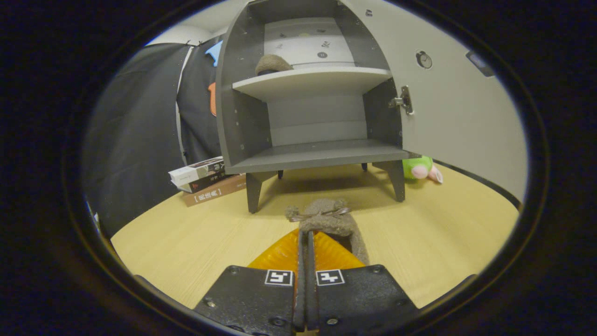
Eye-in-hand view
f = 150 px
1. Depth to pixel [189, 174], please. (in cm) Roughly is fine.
38cm
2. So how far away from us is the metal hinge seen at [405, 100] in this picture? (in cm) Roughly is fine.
20cm
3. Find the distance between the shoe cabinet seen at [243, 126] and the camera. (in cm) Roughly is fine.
34cm
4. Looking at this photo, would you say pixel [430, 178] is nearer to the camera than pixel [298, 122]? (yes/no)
yes
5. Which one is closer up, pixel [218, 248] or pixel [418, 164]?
pixel [218, 248]
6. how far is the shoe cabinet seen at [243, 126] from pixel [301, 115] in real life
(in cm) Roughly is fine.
23cm
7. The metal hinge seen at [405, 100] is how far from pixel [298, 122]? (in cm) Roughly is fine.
37cm
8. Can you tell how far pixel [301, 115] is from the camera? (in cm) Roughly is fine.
49cm
